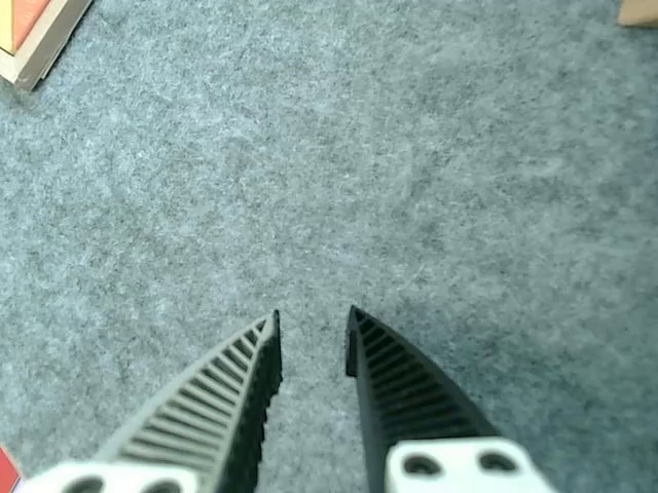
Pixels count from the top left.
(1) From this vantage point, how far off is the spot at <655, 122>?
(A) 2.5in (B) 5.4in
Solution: B
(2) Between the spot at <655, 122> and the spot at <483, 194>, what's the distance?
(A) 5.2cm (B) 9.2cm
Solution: A
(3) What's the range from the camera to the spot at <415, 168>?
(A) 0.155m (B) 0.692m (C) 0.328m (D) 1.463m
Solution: A
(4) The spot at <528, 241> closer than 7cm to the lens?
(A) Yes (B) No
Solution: B
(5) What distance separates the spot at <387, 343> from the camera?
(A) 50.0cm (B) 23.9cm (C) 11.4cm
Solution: C
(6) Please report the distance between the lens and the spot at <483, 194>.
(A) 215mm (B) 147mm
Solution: B
